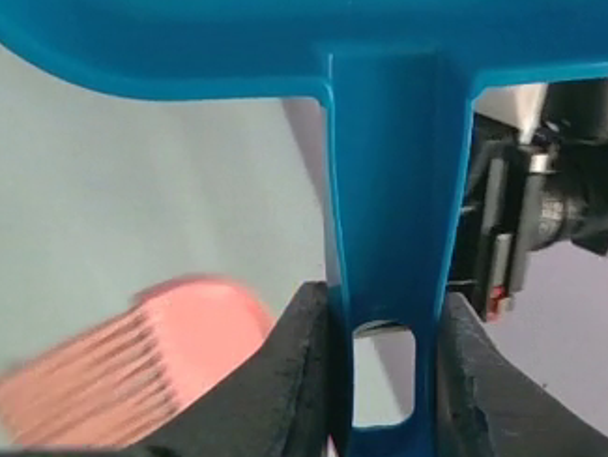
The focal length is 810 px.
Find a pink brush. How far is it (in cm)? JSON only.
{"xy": [101, 390], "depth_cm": 31.1}
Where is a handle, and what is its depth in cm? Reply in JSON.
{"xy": [399, 105], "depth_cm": 11.5}
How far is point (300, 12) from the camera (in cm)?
12.1
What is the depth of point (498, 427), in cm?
8.1
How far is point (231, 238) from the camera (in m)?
0.786
